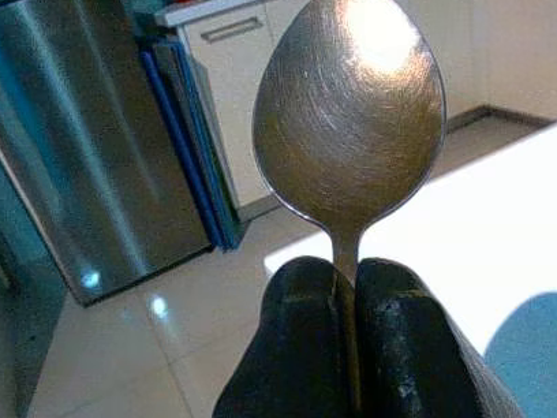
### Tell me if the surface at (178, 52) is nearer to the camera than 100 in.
yes

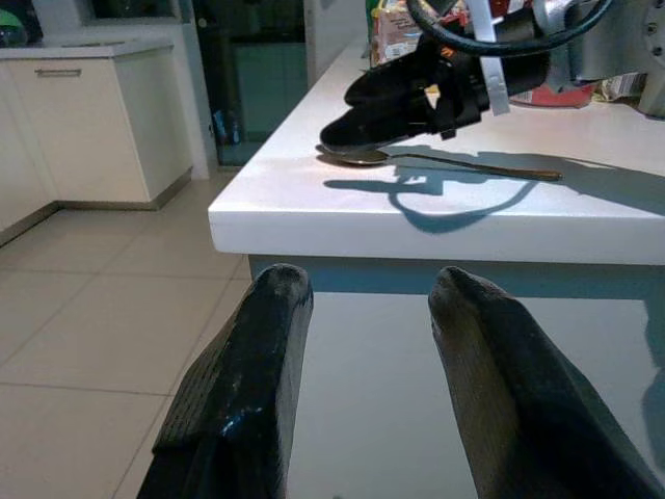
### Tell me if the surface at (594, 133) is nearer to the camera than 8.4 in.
no

